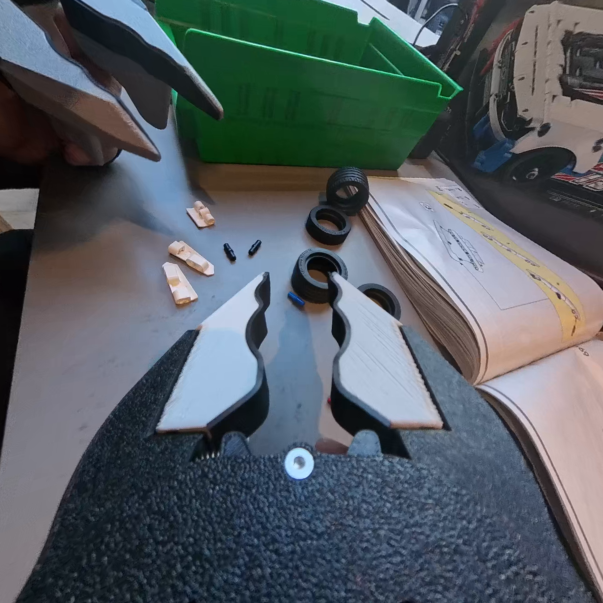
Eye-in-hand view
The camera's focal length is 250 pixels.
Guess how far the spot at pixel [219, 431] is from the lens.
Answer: 6.3cm
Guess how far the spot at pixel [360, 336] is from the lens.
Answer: 9.1cm
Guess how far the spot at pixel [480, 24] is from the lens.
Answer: 33.7cm
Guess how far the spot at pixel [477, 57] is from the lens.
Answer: 34.7cm
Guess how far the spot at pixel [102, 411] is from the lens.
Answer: 13.7cm
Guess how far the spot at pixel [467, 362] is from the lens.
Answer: 19.4cm
